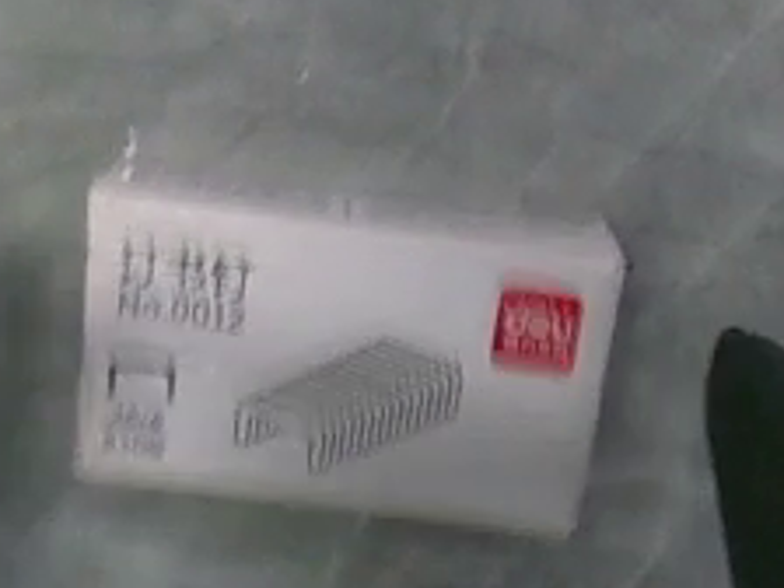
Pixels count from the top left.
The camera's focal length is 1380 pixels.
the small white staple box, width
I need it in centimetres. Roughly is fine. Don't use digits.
Three centimetres
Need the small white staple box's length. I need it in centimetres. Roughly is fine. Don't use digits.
Five centimetres
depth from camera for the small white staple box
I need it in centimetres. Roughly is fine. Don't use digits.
Fourteen centimetres
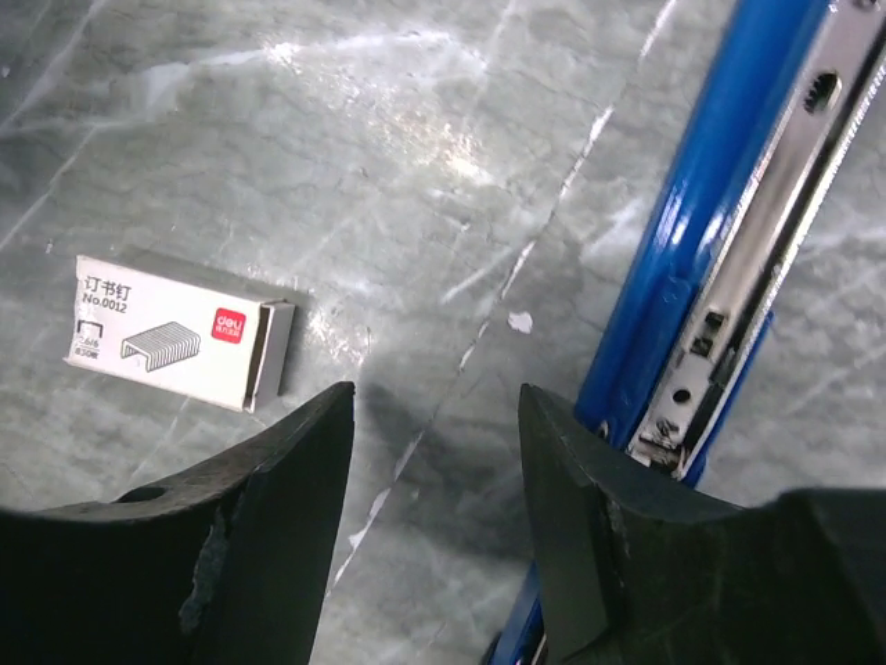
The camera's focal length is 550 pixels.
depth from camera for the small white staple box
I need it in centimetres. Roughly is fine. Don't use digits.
Fifteen centimetres
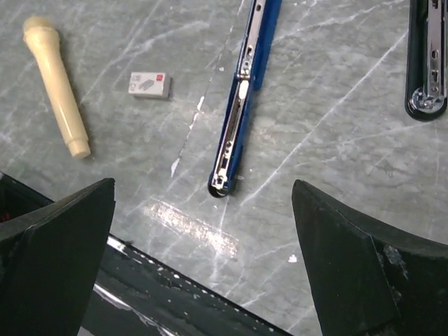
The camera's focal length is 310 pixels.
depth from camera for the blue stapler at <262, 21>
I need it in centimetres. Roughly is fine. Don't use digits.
Thirty-seven centimetres
